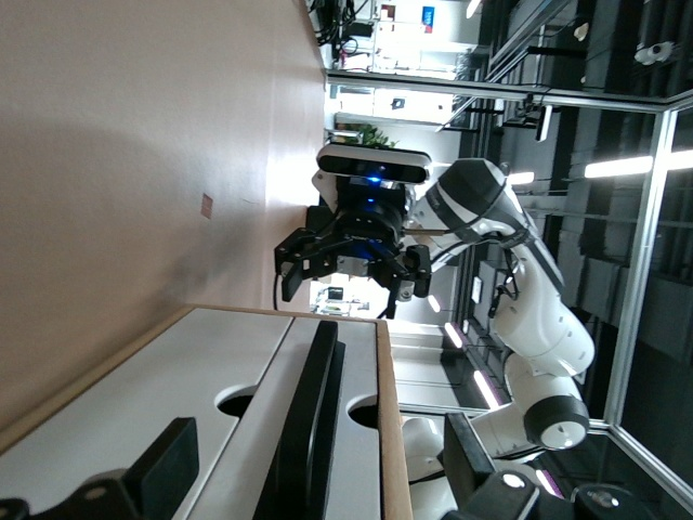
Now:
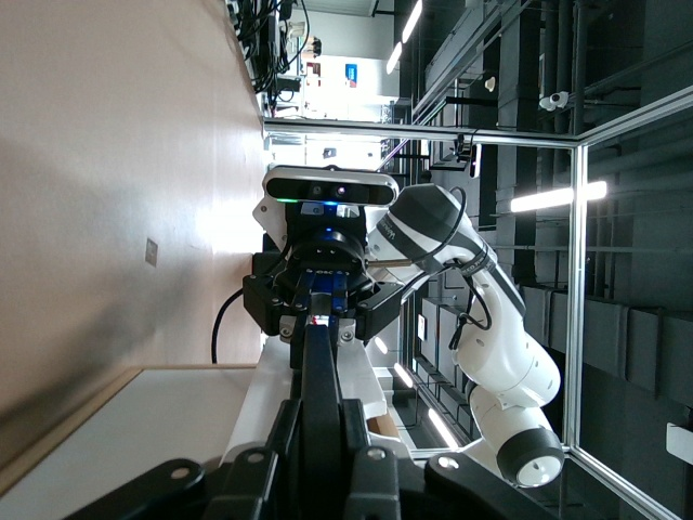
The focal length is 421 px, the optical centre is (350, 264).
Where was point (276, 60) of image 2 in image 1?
[342, 10]
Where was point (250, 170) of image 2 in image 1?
[309, 124]
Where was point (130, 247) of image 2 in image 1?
[187, 202]
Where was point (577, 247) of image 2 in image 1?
[647, 222]
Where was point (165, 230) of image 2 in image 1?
[220, 186]
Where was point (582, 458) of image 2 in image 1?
[621, 438]
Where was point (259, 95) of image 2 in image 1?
[323, 47]
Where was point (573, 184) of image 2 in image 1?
[653, 153]
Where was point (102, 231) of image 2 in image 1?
[163, 188]
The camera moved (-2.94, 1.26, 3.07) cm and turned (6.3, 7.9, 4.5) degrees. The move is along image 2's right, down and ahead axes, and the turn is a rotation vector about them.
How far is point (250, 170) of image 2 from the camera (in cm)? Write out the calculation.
Same point in image 1: (309, 124)
Lens distortion: small
Corrected for the turn = (309, 124) rotated by (-6.3, -7.9, -4.5) degrees = (242, 177)
Disparity in x = 242 - 250 = -8 px, too small to triangulate
Estimated depth: about 113.7 cm
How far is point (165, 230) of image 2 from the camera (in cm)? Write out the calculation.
Same point in image 1: (220, 186)
Lens distortion: small
Corrected for the turn = (220, 186) rotated by (-6.3, -7.9, -4.5) degrees = (151, 243)
Disparity in x = 151 - 165 = -14 px
Pixels from centre = 151 - 350 = -199 px
Depth = (focal length * move right - pixels from centre * move ahead) / disparity = (421 * (-2.94) - (-199) * 3.07) / (-14) = (-1237.74 - (-610.93)) / (-14) = -626.81 / (-14) = 44.8 cm
